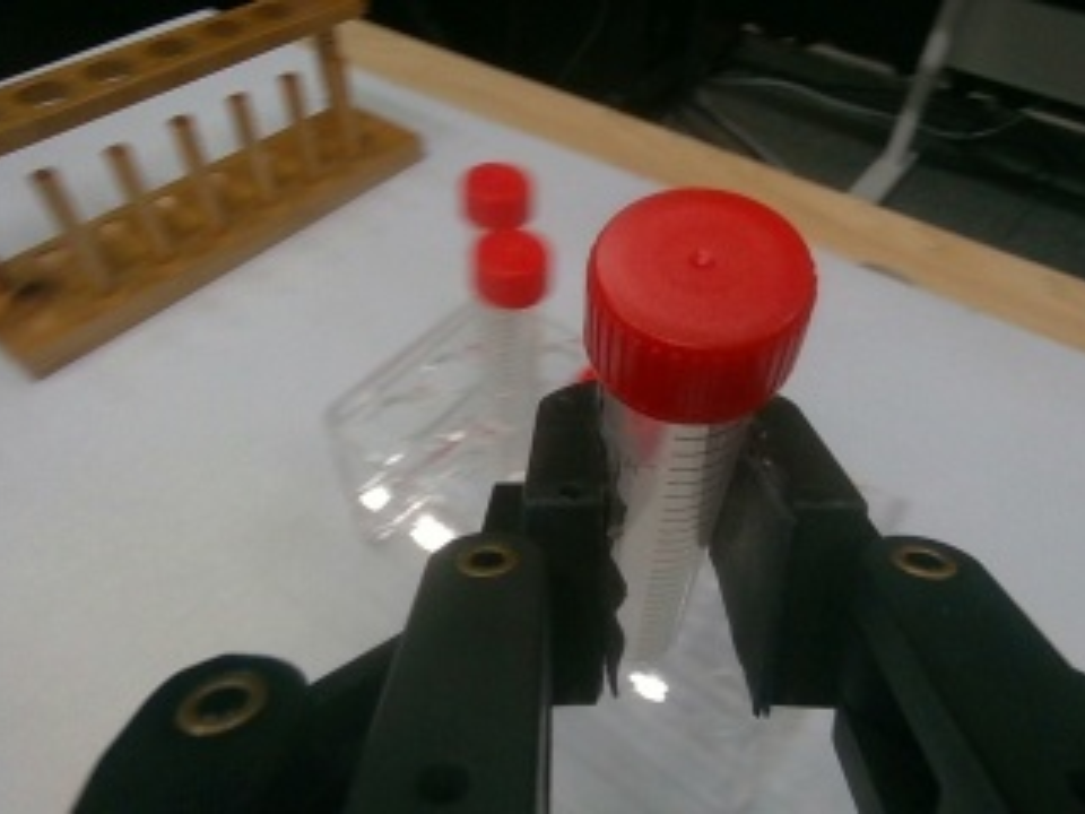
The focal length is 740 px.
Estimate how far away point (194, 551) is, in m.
0.265
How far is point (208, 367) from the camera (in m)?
0.324
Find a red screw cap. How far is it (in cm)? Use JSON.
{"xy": [703, 262], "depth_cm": 6.8}
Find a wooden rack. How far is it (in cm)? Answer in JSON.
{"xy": [59, 296], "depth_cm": 32.6}
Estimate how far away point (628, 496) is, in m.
0.088
